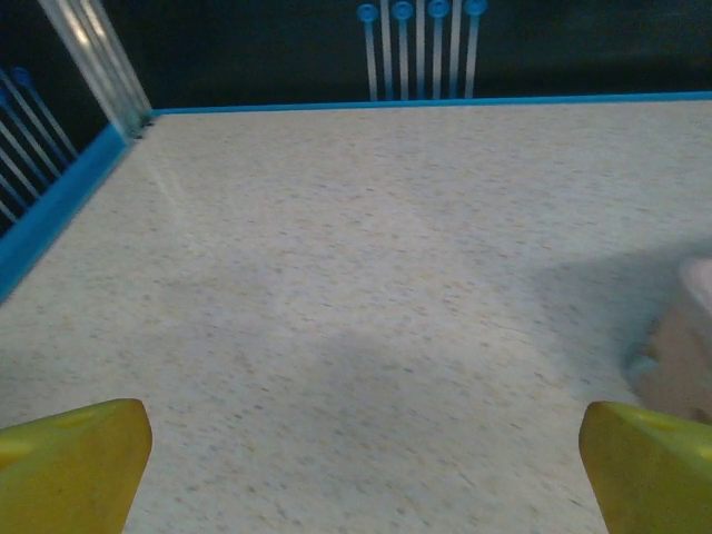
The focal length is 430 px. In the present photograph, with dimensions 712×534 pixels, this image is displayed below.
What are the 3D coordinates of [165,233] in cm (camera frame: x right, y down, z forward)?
(-17.1, -3.0, 38.7)

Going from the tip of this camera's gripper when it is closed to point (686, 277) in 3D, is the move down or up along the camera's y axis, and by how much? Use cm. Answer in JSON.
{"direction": "up", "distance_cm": 2.9}

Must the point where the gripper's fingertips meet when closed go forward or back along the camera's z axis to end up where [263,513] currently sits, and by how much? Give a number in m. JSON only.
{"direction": "forward", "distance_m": 0.130}

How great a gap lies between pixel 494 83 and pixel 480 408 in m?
0.392

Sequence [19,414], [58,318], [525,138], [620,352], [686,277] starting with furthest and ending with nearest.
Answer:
[525,138]
[58,318]
[19,414]
[620,352]
[686,277]

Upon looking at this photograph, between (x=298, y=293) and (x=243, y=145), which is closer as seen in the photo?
(x=298, y=293)

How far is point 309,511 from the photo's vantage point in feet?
0.725

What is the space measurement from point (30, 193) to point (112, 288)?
20.7 centimetres

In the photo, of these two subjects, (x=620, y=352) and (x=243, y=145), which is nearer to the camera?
(x=620, y=352)

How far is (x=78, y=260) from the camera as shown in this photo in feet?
1.232

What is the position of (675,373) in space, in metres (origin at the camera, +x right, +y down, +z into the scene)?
(0.154, 0.051, 0.206)

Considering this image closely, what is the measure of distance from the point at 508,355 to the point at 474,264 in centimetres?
7.7

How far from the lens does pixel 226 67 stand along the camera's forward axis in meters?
0.530

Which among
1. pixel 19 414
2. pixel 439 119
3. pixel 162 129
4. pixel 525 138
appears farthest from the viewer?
pixel 162 129

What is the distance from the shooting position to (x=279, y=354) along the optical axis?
0.942 feet

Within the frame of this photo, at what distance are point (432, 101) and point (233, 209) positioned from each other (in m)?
0.261

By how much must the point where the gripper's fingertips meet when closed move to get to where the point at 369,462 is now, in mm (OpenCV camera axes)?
(6, 72, 141)

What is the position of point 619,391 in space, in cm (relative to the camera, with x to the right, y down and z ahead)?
(15.0, 7.1, 24.4)

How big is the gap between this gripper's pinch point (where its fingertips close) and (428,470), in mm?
158

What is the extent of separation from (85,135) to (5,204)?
0.137m

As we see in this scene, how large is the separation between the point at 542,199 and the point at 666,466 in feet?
1.049

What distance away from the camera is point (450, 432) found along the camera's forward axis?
0.240 meters

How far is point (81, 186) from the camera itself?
1.536 feet

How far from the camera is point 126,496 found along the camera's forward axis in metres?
0.087

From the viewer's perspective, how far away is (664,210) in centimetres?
33.3

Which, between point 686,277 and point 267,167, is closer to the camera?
point 686,277

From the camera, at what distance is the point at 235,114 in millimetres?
524
